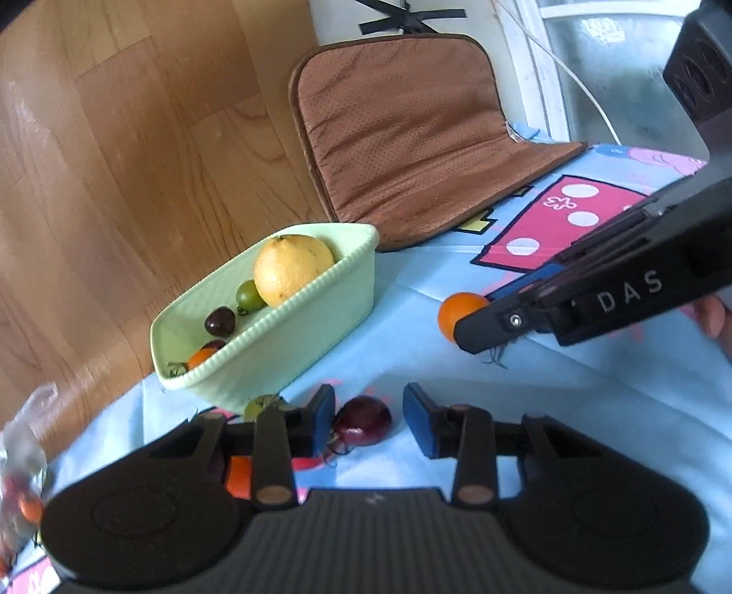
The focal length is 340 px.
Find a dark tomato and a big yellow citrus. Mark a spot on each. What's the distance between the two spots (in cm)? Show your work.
Dark tomato: at (363, 420), depth ≈ 14.4 cm
Big yellow citrus: at (293, 267), depth ≈ 24.3 cm
Difference across the image ≈ 9.7 cm
Depth difference = 24.3 - 14.4 = 9.9 cm
Straight-line distance = sqrt(difference across the image^2 + depth difference^2) = sqrt(9.7^2 + 9.9^2) = 13.9 cm
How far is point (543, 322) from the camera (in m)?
0.117
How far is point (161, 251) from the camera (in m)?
0.311
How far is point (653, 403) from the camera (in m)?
0.109
